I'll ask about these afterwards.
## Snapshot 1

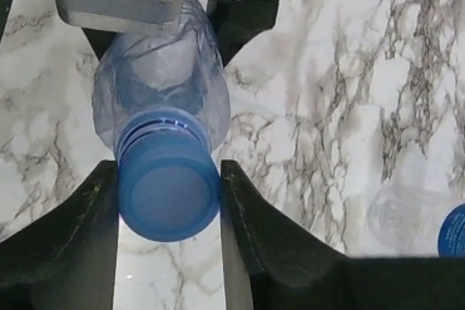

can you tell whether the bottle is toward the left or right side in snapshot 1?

Left

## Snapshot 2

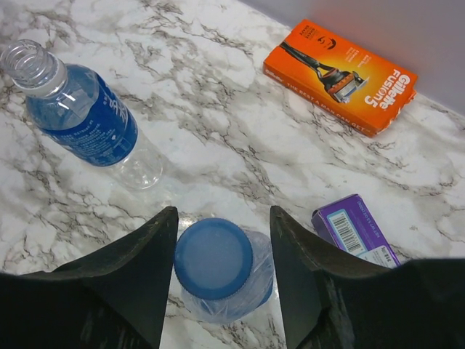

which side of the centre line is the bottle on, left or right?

Left

